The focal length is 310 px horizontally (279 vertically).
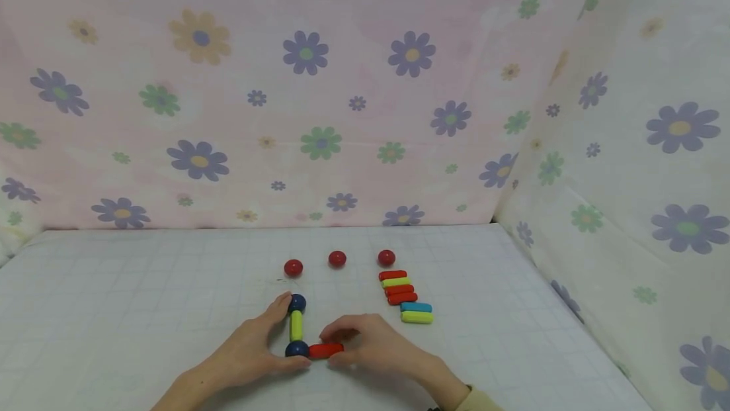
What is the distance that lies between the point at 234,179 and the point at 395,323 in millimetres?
394

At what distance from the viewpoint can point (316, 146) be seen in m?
0.531

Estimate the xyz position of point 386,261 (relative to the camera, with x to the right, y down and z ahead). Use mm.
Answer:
(41, 122, 618)

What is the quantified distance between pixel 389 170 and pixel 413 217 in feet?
0.564

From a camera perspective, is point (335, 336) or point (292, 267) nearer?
point (335, 336)

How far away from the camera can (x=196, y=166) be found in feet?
1.697

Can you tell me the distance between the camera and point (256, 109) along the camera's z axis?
455 mm

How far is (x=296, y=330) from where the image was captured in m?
0.470

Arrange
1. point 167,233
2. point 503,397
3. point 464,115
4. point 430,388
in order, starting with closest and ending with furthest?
point 430,388
point 503,397
point 464,115
point 167,233

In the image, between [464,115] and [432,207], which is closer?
[464,115]

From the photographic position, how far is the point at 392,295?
557 millimetres

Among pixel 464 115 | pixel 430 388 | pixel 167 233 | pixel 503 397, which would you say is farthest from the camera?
pixel 167 233

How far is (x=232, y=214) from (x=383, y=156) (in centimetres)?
33.2

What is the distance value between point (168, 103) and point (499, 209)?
73.7cm

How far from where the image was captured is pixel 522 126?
0.592 metres

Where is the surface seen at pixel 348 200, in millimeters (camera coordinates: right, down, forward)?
(-35, -13, 641)

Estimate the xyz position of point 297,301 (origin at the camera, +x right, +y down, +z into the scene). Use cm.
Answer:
(-11.0, 17.3, 50.4)

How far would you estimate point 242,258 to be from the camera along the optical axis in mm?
589

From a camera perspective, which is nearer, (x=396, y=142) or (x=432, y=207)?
(x=396, y=142)

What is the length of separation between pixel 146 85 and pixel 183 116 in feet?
0.197

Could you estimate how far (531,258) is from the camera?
0.680 meters

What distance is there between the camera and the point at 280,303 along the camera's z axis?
477 millimetres

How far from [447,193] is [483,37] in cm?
33.1
